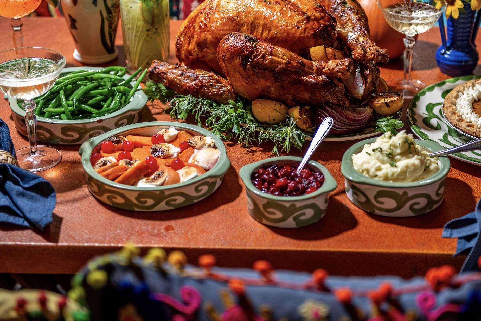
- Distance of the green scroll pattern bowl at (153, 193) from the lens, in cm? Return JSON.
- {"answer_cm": 110.7}
